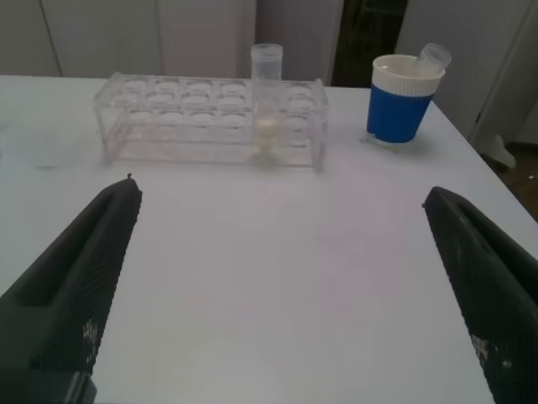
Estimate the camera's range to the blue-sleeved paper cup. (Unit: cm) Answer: 40.5 cm
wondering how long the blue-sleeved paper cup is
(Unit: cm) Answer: 10.4 cm
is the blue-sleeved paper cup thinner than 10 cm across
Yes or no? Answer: yes
